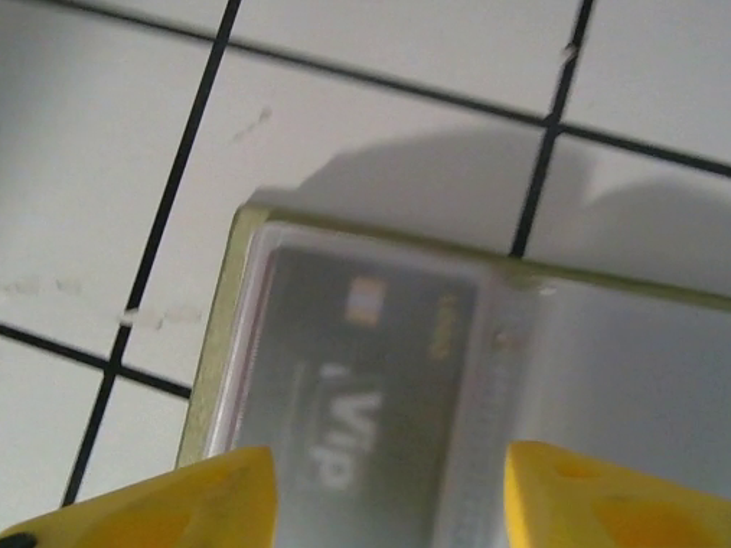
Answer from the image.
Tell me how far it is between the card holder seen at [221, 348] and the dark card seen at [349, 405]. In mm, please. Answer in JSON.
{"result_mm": 40}
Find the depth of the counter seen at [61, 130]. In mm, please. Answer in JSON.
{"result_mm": 171}
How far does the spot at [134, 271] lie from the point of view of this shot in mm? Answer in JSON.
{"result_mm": 165}
